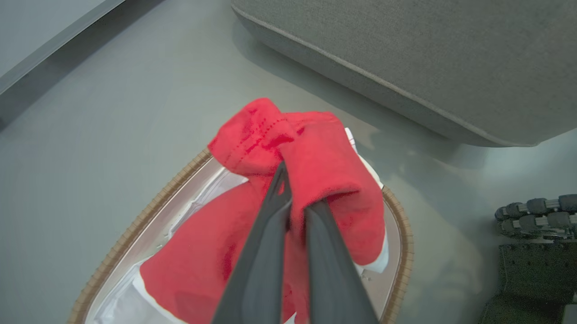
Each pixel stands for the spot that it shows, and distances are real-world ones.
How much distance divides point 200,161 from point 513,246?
479 mm

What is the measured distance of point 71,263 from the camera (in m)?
0.304

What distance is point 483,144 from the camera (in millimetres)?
344

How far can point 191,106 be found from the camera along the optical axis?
16.27 inches

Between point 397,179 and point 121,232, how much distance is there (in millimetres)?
463

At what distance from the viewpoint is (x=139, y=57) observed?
44.7cm

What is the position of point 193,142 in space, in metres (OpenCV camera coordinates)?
(-0.171, -0.020, 0.387)

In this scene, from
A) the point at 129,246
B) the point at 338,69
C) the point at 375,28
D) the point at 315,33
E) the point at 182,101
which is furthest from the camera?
the point at 182,101

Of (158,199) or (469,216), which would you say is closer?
(158,199)

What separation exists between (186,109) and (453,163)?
517mm

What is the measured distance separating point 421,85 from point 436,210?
0.731 ft

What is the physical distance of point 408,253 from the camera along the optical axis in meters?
0.208

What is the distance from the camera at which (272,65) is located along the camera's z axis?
1.518 feet

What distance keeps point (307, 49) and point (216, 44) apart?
237mm

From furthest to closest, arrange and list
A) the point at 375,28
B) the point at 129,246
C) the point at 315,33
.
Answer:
the point at 315,33 > the point at 375,28 > the point at 129,246

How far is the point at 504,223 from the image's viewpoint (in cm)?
34.5

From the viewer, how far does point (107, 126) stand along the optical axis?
0.386 metres

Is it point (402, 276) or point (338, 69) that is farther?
point (338, 69)

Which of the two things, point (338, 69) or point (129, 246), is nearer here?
point (129, 246)

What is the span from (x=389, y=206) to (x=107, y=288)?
278mm

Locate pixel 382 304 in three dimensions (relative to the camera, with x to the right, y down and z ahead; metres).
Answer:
(0.088, 0.144, 0.202)

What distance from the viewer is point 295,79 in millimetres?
454

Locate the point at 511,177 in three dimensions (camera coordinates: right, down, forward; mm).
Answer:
(435, 47, 413)
